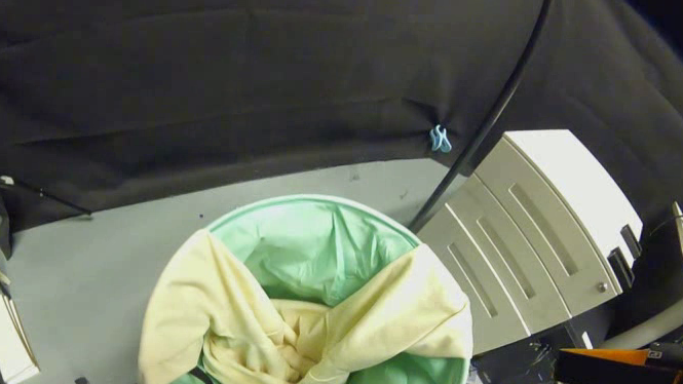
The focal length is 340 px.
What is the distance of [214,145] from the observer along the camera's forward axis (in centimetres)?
77.7

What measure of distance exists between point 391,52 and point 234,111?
0.421 m

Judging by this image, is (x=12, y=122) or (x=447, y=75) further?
(x=447, y=75)

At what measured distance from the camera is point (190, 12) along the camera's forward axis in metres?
0.500

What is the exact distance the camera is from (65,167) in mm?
582

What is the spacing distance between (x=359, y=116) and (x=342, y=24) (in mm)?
320

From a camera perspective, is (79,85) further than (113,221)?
No

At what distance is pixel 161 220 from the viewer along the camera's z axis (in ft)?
2.643

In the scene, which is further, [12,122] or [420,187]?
[420,187]

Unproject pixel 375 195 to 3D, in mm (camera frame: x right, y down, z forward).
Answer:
(114, 11, 1098)

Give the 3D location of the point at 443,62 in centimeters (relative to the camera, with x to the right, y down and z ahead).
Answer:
(30.4, -41.9, 83.1)

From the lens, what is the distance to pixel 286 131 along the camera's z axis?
848mm

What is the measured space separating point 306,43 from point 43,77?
21.64 inches

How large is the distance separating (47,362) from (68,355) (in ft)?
0.213

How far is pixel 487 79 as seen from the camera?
0.945 meters

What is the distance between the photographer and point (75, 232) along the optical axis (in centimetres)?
67.1

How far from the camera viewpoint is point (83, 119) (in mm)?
535
